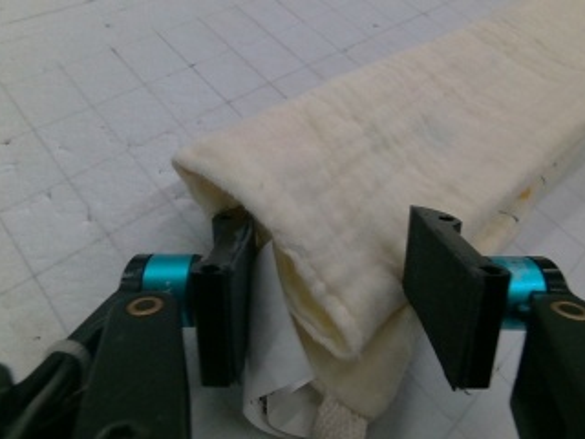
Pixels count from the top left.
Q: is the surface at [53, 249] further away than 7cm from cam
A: Yes
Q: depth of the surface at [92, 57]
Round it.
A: 15cm
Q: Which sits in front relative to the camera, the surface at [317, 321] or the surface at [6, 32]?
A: The surface at [317, 321]
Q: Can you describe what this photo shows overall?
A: A cream-coloured cloth lies folded on a pale surface marked with grid lines. Two black gripper fingers with bright blue parts are positioned on either side of its near end, where some white material shows underneath.
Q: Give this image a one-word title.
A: Cloth
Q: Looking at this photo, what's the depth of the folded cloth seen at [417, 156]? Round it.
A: 13cm
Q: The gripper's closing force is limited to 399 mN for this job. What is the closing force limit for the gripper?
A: The closing force limit is 399 mN.
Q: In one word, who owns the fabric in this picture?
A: Unknown
